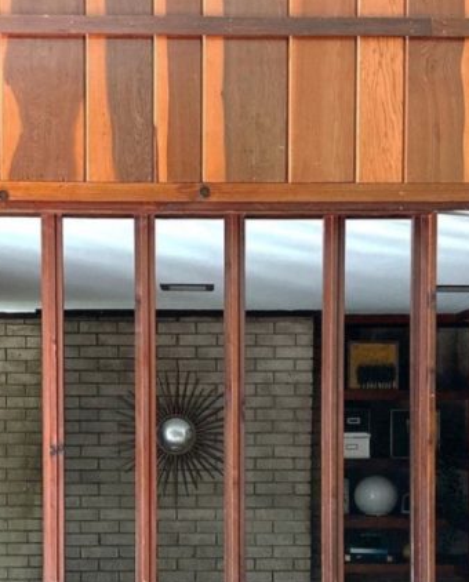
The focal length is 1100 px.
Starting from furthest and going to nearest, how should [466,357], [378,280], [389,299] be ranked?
[466,357] > [389,299] > [378,280]

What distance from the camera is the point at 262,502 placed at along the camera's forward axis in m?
6.09

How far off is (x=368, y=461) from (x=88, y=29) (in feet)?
12.7

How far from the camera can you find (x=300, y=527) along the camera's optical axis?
20.0 feet

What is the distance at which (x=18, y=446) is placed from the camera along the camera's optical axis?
603 cm

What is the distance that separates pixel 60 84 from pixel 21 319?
129 inches

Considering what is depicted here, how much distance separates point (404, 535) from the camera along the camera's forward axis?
6.31 meters

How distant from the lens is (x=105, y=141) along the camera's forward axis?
9.60 feet

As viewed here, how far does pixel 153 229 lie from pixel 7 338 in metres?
3.31

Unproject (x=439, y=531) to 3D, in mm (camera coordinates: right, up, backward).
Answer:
(1236, -1446, -6534)

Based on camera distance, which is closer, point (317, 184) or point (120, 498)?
point (317, 184)

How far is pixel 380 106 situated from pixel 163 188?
605mm

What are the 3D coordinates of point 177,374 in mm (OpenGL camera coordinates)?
(-319, -466, -6120)

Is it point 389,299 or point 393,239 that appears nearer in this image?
point 393,239

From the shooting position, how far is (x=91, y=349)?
6.09 m

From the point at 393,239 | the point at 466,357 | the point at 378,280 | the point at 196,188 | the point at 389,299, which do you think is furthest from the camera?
the point at 466,357

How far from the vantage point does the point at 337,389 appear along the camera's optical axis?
298 cm

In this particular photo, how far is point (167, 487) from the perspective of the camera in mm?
6019

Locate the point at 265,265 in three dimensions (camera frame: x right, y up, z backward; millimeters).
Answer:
(112, 88, -4084)

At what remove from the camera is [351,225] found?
3208 mm

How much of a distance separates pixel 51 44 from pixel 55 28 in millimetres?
46

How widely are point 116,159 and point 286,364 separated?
3416 millimetres

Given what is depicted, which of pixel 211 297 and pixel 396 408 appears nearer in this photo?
pixel 211 297
